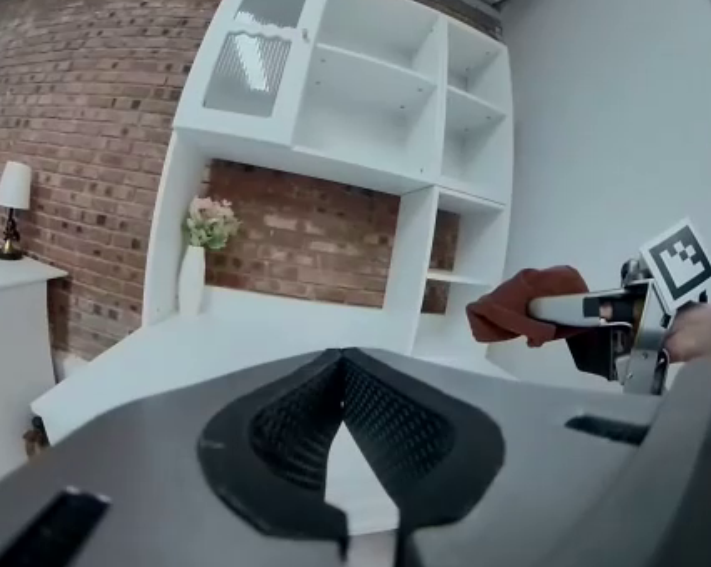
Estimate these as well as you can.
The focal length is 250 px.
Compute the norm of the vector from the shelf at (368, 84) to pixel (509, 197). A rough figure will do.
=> ~60 centimetres
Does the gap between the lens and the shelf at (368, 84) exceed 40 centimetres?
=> yes
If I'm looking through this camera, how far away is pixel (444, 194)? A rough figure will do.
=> ~68 centimetres
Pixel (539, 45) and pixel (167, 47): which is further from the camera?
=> pixel (539, 45)
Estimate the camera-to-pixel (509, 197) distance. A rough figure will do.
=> ~74 centimetres
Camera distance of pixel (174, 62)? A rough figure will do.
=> ~60 centimetres
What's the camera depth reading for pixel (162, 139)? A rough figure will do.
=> ~68 centimetres
